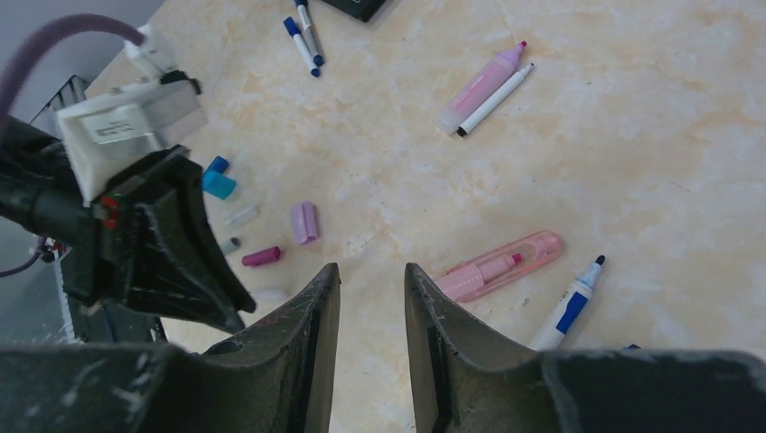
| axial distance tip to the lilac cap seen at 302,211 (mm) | 162 |
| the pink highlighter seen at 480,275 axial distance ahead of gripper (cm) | 7.3 |
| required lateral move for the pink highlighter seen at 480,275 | right |
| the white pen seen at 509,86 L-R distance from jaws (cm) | right 11.1 |
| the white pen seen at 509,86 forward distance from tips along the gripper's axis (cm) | 21.8 |
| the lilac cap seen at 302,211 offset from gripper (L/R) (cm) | left 7.2 |
